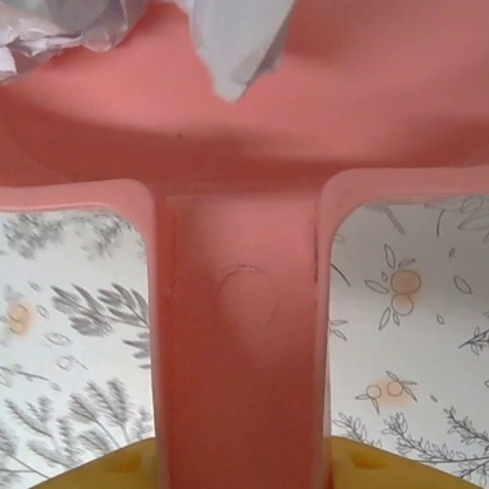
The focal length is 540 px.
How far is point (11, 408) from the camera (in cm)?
24.8
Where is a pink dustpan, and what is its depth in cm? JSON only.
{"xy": [460, 62], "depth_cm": 10.7}
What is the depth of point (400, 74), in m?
0.110
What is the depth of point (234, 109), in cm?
11.3
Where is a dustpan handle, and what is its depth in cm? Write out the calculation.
Pixel: (238, 261)
Edges: (154, 393), (327, 391)
Apparent size = √((327 − 154)² + (393 − 391)²) = 173 px
Physical size ≈ 2.3 cm
Depth = focal length × physical size ÷ apparent size = 540 × 2.3 ÷ 173 = 7.2 cm
